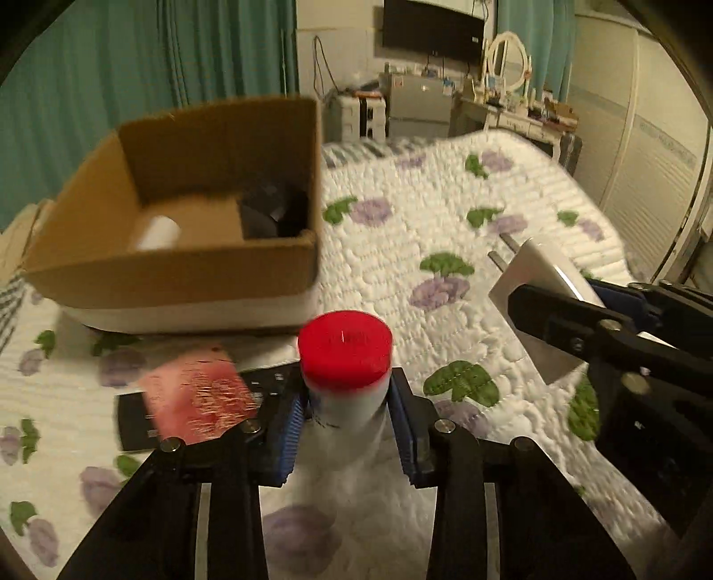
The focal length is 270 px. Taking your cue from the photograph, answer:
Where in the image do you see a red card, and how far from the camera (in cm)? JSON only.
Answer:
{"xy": [196, 397], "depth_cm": 14.2}

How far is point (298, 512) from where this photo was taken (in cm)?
12.1

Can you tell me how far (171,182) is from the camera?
0.801ft

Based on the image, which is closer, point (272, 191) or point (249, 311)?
point (249, 311)

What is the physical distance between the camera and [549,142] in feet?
4.182

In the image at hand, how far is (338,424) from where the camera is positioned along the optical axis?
0.339 feet

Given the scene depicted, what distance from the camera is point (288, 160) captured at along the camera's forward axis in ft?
0.831

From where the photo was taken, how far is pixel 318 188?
13.5cm

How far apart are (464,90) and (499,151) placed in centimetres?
181.2

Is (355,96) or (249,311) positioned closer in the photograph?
(249,311)

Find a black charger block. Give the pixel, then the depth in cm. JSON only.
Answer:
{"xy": [268, 212], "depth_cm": 17.6}

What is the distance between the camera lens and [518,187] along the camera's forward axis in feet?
0.854

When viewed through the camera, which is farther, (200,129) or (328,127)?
(328,127)

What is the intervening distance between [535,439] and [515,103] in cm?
213.7

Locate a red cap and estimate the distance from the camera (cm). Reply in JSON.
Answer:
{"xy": [344, 353], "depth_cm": 9.0}

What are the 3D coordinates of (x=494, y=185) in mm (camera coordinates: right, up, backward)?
(176, 142, -270)

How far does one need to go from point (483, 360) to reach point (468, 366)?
1.1 centimetres

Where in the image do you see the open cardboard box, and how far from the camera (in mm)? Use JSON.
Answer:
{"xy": [178, 277], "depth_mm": 118}

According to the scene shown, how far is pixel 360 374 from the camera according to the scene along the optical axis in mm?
85

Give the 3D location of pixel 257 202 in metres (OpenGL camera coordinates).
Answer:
(-0.063, 0.073, -0.179)

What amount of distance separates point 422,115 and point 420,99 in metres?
0.109
